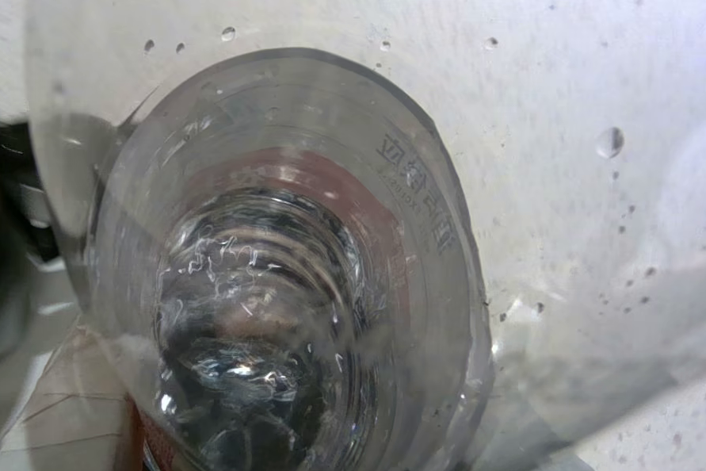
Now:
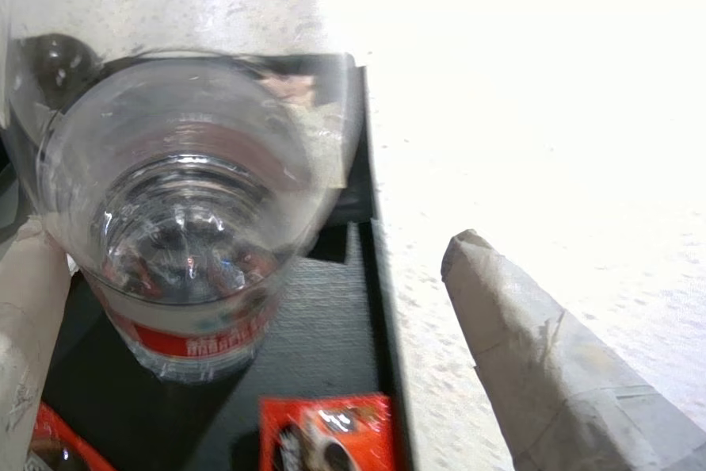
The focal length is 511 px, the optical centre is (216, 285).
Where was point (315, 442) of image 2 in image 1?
out of view
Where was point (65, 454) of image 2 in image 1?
out of view
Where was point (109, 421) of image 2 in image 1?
out of view
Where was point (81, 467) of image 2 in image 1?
out of view
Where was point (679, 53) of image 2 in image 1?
out of view
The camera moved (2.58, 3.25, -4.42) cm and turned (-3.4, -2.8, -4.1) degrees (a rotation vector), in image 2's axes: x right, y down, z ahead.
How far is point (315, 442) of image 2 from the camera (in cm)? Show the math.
In image 1: out of view, so can't triangulate
Depth ≈ 20.6 cm
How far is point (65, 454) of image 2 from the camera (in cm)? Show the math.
In image 1: out of view, so can't triangulate
Depth ≈ 20.5 cm
